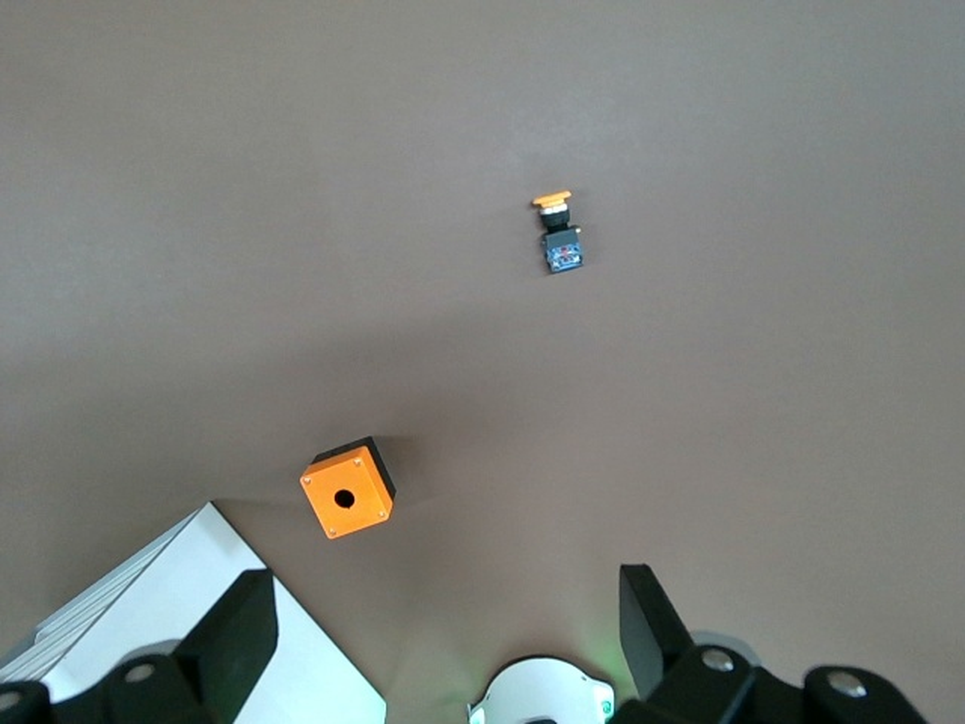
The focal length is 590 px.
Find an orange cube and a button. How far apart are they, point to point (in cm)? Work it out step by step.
Orange cube: at (350, 487), depth: about 61.5 cm
Button: at (557, 223), depth: about 60.1 cm
Gap across the image: about 35.0 cm
Depth gap = 61.5 - 60.1 = 1.4 cm
Total distance = sqrt(gap across the image^2 + depth gap^2) = sqrt(35.0^2 + 1.4^2) = 35.0 cm
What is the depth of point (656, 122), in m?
0.589
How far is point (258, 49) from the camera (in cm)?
56.8
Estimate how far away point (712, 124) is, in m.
0.590
